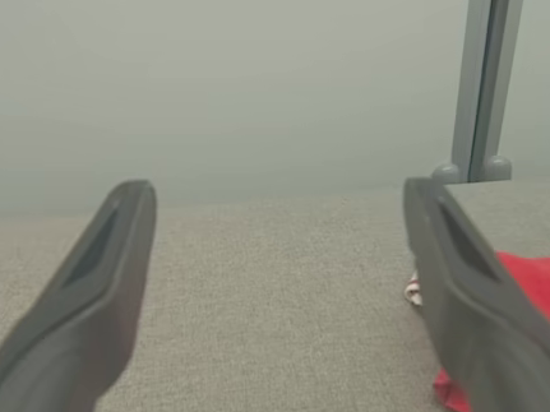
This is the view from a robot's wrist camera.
1. distance from the spot at pixel (73, 304) to the spot at pixel (278, 277)? (Unit: mm) Roughly is fine. Spell it out.
Three hundred twenty-six millimetres.
2. Could you estimate how far the spot at pixel (282, 0) is from the camera? (Unit: mm) Roughly is fine. Spell it out.
Six hundred eighty-nine millimetres.
3. What's the depth to the spot at pixel (73, 304)? (Unit: mm) Roughly is fine. Spell it out.
Seventy-eight millimetres.
4. The spot at pixel (507, 226) is how far from the camera? (Unit: mm) Roughly is fine. Spell it out.
Four hundred forty-four millimetres.
